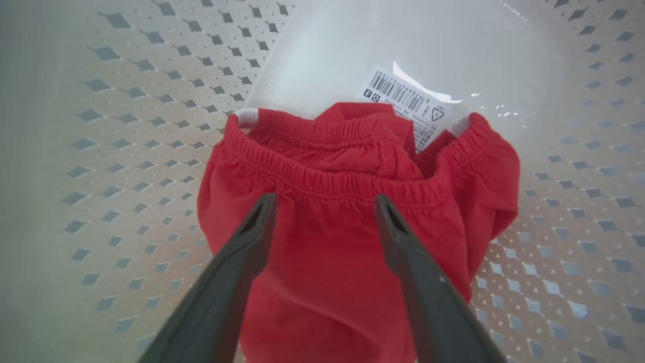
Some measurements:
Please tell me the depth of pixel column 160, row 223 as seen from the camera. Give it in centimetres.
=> I'd estimate 15.5 centimetres.
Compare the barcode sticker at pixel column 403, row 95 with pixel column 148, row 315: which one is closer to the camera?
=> Pixel column 148, row 315 is nearer.
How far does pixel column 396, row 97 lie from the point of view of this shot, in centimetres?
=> That's 17.8 centimetres.
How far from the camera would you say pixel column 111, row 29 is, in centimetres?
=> 8.9 centimetres, roughly.
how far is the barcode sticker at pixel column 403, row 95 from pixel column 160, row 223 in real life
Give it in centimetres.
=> Around 19.0 centimetres.
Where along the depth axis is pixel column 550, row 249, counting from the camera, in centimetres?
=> I'd say 11.5 centimetres.
